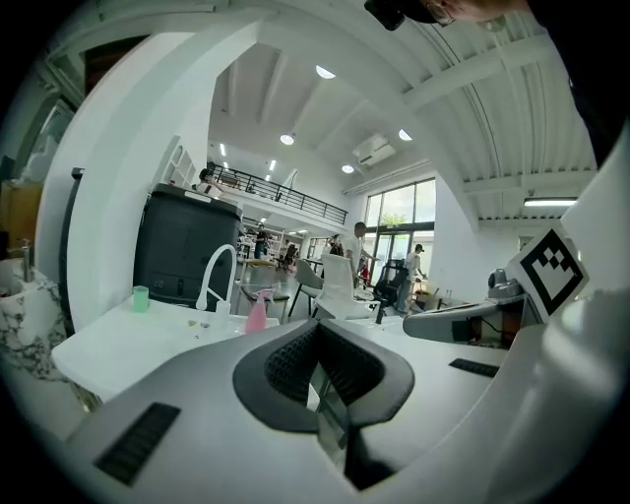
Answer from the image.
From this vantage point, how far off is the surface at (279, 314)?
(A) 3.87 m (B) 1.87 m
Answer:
B
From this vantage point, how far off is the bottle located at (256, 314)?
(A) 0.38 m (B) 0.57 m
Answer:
B
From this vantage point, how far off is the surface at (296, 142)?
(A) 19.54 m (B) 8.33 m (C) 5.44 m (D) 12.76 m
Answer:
C
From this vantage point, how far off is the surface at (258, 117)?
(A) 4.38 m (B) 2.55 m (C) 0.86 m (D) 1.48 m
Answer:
A
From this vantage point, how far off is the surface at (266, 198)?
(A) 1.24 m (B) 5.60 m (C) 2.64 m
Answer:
B
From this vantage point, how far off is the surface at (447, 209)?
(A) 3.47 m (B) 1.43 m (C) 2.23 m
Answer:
A
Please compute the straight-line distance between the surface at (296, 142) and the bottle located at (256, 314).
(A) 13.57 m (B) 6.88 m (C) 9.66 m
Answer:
B
